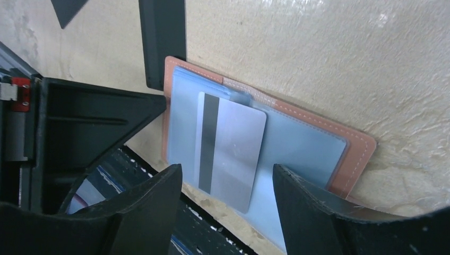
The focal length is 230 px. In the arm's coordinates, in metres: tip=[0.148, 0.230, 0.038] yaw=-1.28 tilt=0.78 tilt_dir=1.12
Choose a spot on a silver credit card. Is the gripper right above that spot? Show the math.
Silver credit card: pixel (231, 149)
Where the gripper would land: (244, 159)
Gap right in the picture ≈ -0.011 m
Gap up in the picture ≈ 0.006 m
Picture right, in the arm's axes = (cos(yaw), sin(yaw)) = (cos(-1.28), sin(-1.28)) = (0.287, -0.958)
Picture up, in the arm's axes = (-sin(yaw), cos(yaw)) = (0.958, 0.287)
Move = gap right × picture right + gap up × picture up = -0.011 × (0.287, -0.958) + 0.006 × (0.958, 0.287) = (0.003, 0.012) m
New position = tip + move = (0.148, 0.230) + (0.003, 0.012) = (0.151, 0.242) m
Distance to move = √(0.003² + 0.012²) = 0.012 m
Lined up (within 0.02 m)? 0.012 < 0.02, so yes
